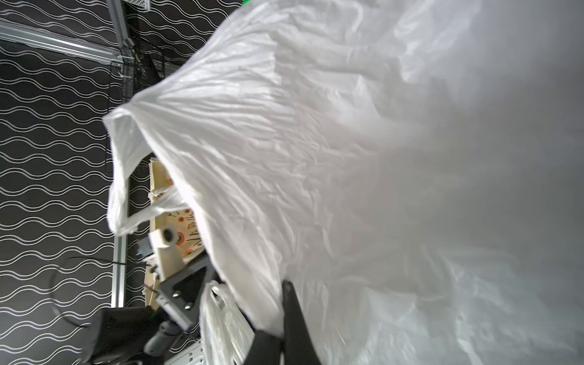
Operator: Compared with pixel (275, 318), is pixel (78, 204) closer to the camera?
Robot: no
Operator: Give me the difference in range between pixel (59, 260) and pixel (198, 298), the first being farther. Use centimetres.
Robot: 38.5
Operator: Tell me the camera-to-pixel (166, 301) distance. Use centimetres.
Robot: 18.0
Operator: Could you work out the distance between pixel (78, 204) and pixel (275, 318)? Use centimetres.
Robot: 80.1
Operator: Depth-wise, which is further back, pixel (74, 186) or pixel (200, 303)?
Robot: pixel (74, 186)
